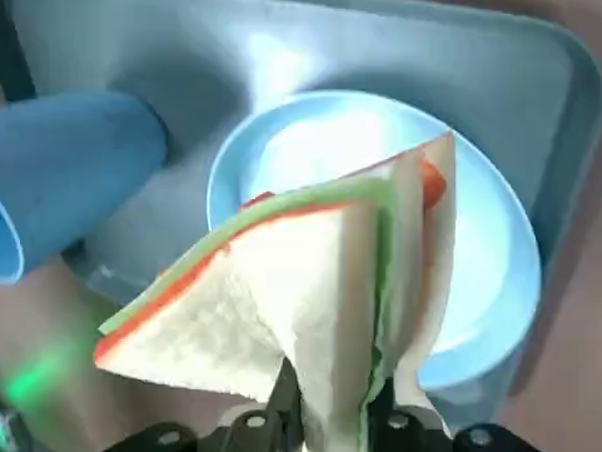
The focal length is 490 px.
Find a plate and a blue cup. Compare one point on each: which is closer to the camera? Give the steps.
Plate: pixel (491, 248), depth ≈ 23.8 cm
Blue cup: pixel (40, 178), depth ≈ 21.0 cm
Depths: 21.0 < 23.8
Answer: blue cup
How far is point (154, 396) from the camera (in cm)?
47.8
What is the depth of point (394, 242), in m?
0.123
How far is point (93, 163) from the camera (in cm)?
23.7
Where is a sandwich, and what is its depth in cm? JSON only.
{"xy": [304, 298], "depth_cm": 12.2}
